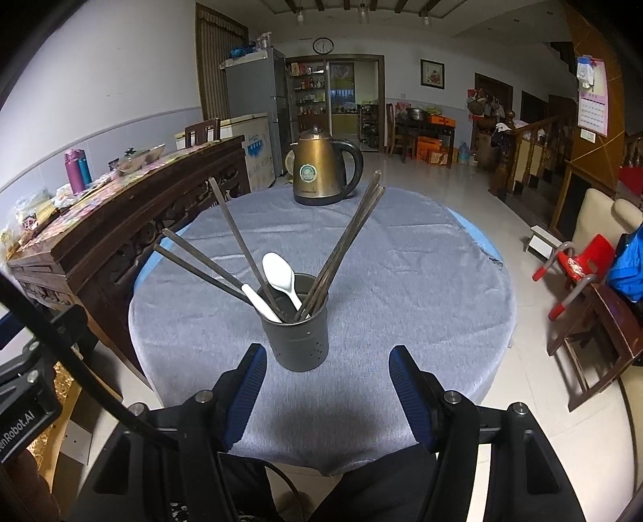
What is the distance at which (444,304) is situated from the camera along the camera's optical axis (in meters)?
0.38

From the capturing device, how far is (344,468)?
22.0 cm

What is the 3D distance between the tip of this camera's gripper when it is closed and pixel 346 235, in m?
0.12

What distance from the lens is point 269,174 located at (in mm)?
2563

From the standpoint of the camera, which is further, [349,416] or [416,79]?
[416,79]

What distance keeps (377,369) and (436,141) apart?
4359 mm

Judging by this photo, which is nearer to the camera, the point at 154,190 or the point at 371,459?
the point at 371,459

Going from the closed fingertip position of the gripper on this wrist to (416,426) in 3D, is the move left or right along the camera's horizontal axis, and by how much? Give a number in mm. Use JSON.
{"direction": "right", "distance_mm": 32}

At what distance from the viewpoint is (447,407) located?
6.8cm

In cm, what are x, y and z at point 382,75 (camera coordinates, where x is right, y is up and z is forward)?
(101.5, 371.6, 316.4)

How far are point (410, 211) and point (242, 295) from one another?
22.11 inches

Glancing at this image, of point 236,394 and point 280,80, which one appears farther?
point 280,80

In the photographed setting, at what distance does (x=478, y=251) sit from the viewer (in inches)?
18.60

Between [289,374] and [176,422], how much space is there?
0.24 meters

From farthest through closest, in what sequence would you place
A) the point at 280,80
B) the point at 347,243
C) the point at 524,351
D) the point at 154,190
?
1. the point at 280,80
2. the point at 524,351
3. the point at 154,190
4. the point at 347,243

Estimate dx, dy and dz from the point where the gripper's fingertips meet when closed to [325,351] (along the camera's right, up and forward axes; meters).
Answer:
(-0.002, -0.049, 0.172)

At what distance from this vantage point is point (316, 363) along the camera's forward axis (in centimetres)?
29.5

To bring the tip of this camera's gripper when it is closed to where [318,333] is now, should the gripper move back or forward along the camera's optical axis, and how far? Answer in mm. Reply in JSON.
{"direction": "forward", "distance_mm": 135}

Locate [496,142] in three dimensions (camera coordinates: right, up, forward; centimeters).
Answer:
(207.4, 171.6, 210.1)

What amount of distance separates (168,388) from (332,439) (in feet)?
0.76

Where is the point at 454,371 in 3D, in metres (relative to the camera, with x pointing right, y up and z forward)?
(0.170, -0.117, 0.282)

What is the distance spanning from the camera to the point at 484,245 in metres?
0.50

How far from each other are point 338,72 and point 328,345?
513.0 centimetres

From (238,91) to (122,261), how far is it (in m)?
2.95

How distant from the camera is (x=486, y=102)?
3018 mm

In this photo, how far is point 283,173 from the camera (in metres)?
2.98

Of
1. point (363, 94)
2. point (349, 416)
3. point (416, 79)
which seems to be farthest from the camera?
point (363, 94)
